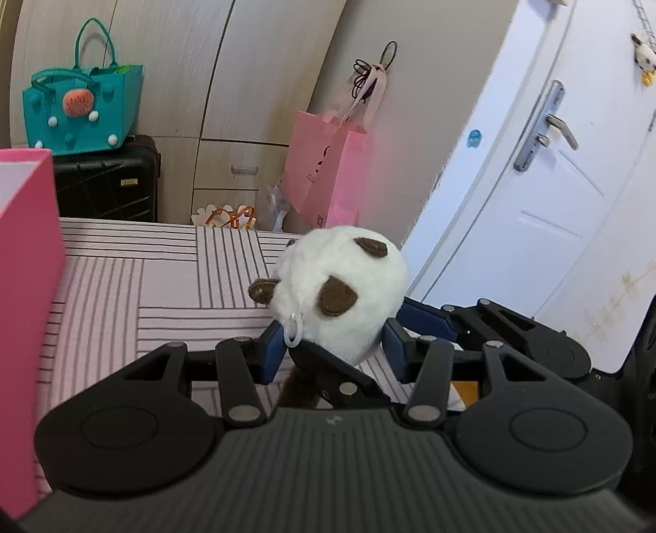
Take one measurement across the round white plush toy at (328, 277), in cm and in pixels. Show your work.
Physical size: about 5.8 cm
Endpoints: (293, 243), (381, 329)
Size in the image = sqrt((381 - 293)^2 + (329 - 243)^2) = 123 px
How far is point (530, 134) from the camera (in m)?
0.475
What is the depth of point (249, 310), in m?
0.258
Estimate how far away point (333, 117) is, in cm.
75.6
